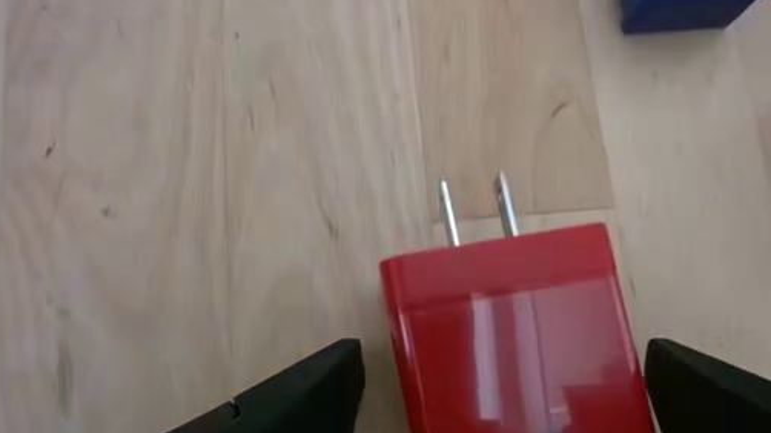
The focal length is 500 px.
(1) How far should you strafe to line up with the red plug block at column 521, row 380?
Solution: 1mm right
